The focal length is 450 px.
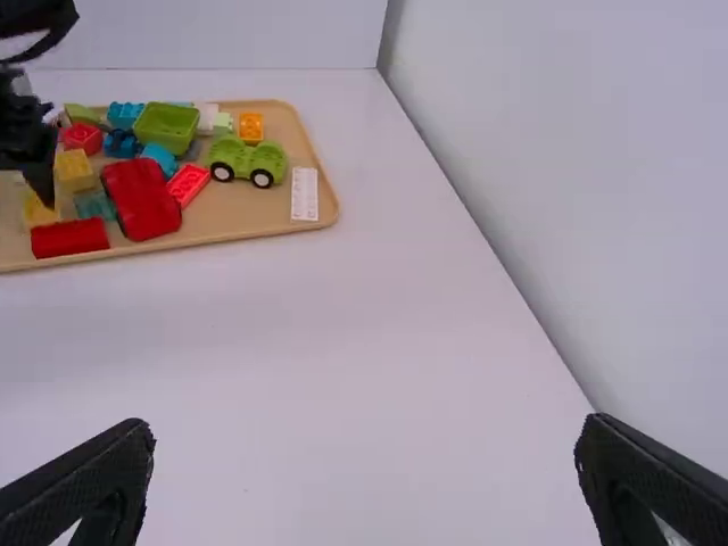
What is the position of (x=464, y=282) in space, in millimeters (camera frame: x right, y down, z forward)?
(115, 5, 518)

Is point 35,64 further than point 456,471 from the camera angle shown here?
Yes

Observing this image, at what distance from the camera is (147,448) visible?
96 millimetres

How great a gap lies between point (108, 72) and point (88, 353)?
489 millimetres

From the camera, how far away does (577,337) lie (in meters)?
0.48

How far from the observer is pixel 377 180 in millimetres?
609

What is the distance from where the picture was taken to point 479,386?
43.5cm

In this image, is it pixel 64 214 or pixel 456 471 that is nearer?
pixel 456 471

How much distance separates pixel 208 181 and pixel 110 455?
50.7 cm

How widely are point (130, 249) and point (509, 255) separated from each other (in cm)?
44.1

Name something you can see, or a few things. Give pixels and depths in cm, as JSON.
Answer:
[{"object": "green car", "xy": [248, 163], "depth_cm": 54.4}, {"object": "white plate", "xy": [304, 193], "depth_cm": 54.9}]

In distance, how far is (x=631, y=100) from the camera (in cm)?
38.9

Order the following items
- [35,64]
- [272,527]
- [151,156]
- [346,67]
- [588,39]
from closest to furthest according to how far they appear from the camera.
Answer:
[272,527]
[588,39]
[151,156]
[35,64]
[346,67]

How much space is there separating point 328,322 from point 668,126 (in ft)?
1.13

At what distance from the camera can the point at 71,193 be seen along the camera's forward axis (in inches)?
19.38

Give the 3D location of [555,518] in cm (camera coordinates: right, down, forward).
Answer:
(15.9, 20.0, 36.9)

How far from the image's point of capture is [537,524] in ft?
1.19

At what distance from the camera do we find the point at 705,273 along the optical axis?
1.151ft
